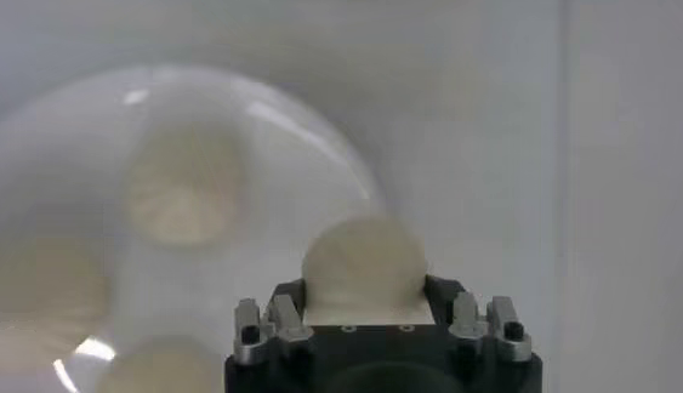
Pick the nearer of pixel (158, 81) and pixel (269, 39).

pixel (158, 81)

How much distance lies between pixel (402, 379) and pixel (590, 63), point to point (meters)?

0.434 metres

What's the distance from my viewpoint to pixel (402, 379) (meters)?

0.132 metres

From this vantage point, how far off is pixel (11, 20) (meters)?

0.271 metres

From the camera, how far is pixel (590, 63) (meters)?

0.423 metres

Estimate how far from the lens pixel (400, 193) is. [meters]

0.363 metres

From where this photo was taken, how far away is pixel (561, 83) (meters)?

0.428 metres

